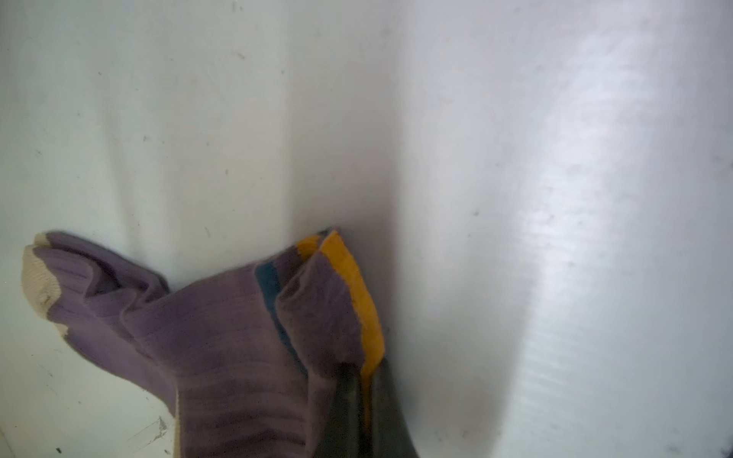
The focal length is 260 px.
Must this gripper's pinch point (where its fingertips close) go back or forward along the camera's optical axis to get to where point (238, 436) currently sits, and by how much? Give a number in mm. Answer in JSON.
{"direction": "forward", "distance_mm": 37}

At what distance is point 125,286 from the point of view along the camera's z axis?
153 mm

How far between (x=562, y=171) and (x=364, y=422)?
8.7cm

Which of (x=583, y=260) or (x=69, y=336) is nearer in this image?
(x=583, y=260)

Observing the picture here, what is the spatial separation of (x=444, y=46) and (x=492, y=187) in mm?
39

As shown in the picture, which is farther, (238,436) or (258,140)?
(238,436)

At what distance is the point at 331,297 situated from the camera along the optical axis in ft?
0.28

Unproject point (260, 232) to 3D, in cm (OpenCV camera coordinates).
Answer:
(-4.6, 0.2, 11.0)

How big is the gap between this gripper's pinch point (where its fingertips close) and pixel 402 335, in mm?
20

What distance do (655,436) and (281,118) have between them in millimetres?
154

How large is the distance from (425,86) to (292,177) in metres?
0.06

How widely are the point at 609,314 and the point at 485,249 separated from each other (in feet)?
0.12

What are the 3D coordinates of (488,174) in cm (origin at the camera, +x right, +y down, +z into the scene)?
(3.6, -1.5, 7.4)

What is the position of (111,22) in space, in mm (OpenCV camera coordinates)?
(-108, -82, 108)

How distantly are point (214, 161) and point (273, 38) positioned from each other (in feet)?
0.17

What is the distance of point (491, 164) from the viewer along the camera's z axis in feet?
0.24

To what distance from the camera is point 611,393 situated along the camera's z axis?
0.08m

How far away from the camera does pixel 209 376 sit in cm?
13.1

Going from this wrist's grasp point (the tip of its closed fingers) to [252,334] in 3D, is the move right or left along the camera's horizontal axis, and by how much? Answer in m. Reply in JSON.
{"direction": "left", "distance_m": 0.052}

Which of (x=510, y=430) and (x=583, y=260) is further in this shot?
(x=510, y=430)

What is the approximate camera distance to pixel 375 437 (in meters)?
0.06

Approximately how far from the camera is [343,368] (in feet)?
0.28

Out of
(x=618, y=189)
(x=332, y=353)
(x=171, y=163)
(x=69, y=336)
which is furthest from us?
(x=69, y=336)

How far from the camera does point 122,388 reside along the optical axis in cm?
20.1

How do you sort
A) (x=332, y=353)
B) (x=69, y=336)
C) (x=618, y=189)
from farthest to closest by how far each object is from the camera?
(x=69, y=336), (x=332, y=353), (x=618, y=189)

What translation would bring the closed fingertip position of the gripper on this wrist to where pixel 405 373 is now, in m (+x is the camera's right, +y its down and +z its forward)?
(0.017, 0.004, 0.009)

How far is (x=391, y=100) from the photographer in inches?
3.06
